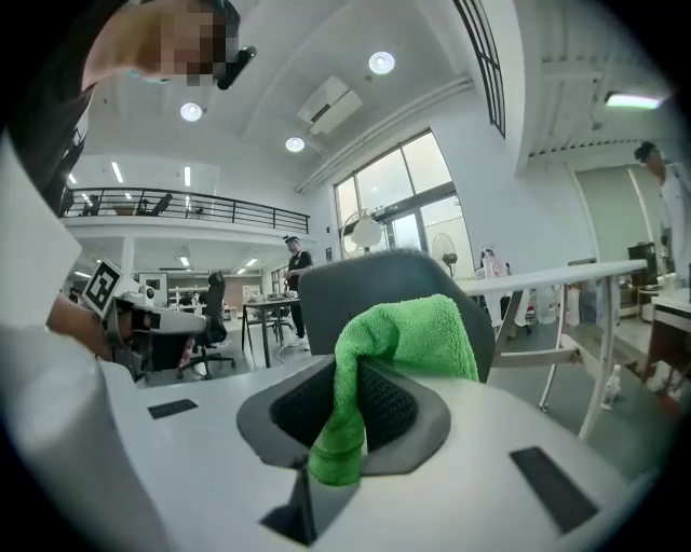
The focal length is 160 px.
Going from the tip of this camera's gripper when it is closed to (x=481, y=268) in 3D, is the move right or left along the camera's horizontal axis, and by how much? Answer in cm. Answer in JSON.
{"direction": "right", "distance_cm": 193.1}

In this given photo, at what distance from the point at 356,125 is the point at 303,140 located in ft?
5.361

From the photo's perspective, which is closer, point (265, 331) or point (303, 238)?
point (265, 331)

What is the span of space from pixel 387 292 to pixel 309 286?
17.8 cm

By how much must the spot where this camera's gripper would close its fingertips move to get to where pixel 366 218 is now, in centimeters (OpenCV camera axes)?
(10.1, -32.2, 63.2)

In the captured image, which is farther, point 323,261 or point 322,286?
point 323,261

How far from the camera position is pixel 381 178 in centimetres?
419.2

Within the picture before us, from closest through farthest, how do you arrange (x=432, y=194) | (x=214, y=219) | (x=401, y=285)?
(x=401, y=285) → (x=432, y=194) → (x=214, y=219)

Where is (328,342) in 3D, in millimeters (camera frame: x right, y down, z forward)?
(-39, 148, 342)

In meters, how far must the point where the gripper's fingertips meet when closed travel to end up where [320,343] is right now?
0.285

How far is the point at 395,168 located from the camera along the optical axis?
3.872m

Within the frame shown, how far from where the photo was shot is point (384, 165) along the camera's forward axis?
13.467ft

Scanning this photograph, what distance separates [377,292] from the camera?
247mm

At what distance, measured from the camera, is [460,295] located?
20.2 cm

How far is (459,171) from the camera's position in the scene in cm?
262.5

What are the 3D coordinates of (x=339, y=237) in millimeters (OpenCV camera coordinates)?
(-222, -1202, 5105)

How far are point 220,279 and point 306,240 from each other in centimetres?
383.0

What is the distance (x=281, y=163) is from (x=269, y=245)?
316.8 cm

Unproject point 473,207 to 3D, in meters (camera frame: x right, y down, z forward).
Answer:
(2.426, -1.301, 2.522)

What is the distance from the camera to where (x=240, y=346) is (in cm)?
238.6

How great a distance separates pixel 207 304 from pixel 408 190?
4.593 metres

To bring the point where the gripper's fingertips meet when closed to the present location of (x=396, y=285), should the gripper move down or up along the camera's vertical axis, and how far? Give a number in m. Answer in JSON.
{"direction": "up", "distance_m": 0.039}

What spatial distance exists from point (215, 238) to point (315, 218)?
3295 millimetres

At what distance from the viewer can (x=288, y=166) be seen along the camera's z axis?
523.2 centimetres

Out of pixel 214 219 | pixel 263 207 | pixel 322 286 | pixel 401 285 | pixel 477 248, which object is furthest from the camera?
pixel 263 207

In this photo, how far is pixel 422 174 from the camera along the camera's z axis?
11.073 ft

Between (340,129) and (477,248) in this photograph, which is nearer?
(477,248)
